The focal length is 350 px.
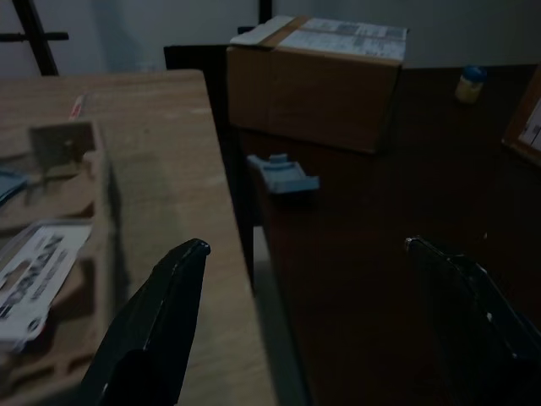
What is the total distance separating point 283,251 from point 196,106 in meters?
0.319

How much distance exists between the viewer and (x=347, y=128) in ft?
1.475

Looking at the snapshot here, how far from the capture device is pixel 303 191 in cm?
38.8

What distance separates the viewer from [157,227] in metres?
0.308

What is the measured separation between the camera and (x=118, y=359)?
0.063 metres

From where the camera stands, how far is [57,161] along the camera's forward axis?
0.364 meters

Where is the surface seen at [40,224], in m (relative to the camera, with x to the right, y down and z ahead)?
(-0.190, 0.018, 0.281)

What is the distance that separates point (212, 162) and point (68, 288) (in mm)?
214

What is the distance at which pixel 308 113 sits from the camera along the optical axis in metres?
0.454

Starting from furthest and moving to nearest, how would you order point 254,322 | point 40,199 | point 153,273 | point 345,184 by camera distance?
point 345,184
point 40,199
point 254,322
point 153,273

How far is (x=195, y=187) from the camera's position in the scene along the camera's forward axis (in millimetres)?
364

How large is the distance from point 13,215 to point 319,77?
0.347 metres

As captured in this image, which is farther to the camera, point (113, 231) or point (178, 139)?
point (178, 139)

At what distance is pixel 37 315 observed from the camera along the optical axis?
0.210 meters

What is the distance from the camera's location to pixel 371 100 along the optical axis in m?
0.421

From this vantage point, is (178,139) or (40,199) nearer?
(40,199)

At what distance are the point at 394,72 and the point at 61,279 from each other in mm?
383

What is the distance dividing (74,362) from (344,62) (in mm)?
384

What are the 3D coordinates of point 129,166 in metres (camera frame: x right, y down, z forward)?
(-0.160, -0.040, 0.387)

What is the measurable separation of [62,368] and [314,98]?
37.5 centimetres

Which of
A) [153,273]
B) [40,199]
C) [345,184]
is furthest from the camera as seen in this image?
[345,184]

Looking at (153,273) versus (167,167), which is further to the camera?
(167,167)

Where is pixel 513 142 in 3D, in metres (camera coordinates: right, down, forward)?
(0.341, -0.085, 0.490)
